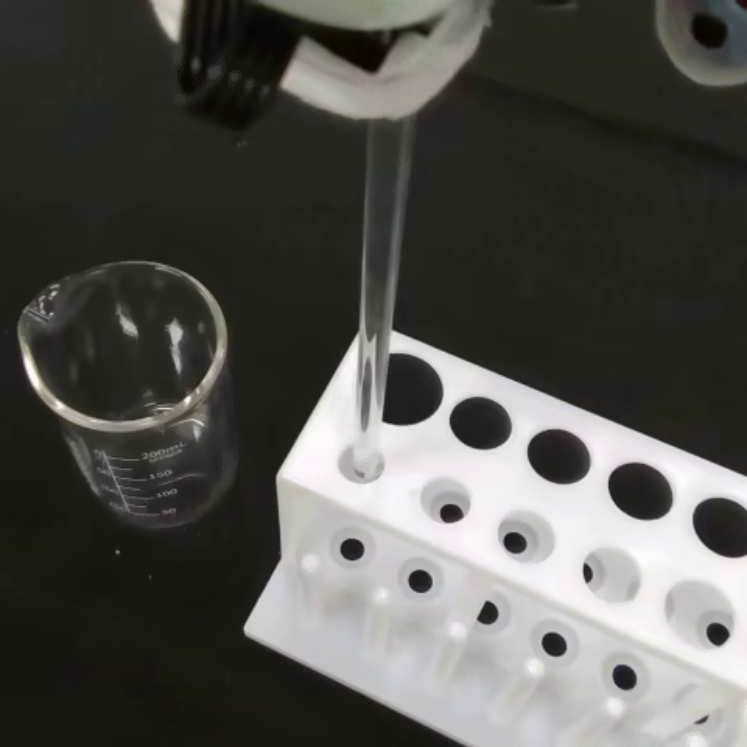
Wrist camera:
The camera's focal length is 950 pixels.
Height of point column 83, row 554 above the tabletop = 0.0 cm
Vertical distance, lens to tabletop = 37.4 cm
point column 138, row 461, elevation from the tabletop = 6.9 cm
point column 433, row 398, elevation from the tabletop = 7.6 cm
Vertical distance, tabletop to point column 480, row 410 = 8.0 cm
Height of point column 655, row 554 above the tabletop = 8.8 cm
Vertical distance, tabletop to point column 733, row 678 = 8.8 cm
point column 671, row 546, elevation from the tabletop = 8.8 cm
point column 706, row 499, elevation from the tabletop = 8.7 cm
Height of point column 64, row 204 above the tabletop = 0.0 cm
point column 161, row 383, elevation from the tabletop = 3.8 cm
